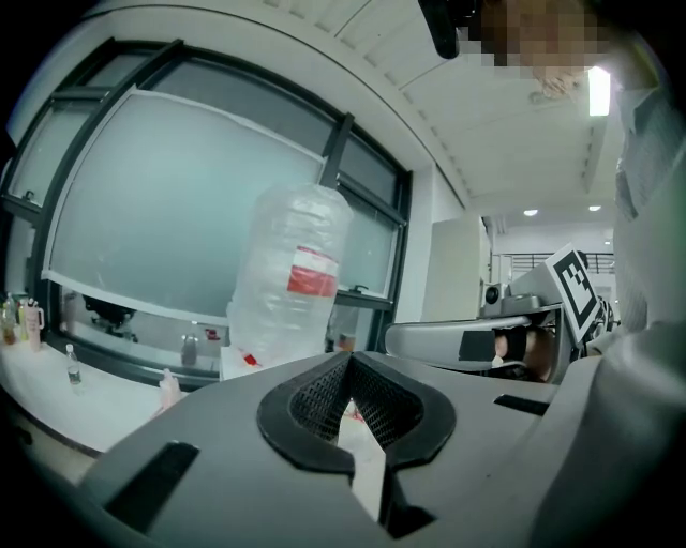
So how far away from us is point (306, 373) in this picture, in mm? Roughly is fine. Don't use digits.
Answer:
seventy-six millimetres
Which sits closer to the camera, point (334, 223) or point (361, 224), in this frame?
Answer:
point (334, 223)
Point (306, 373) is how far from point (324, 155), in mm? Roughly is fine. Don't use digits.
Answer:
one thousand three hundred seventy-one millimetres
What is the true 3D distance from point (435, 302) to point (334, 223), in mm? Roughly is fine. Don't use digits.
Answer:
one thousand eighty millimetres
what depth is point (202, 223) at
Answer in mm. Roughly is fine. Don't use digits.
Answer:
six hundred fifty-eight millimetres
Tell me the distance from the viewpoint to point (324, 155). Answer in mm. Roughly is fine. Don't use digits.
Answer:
one thousand sixty-seven millimetres
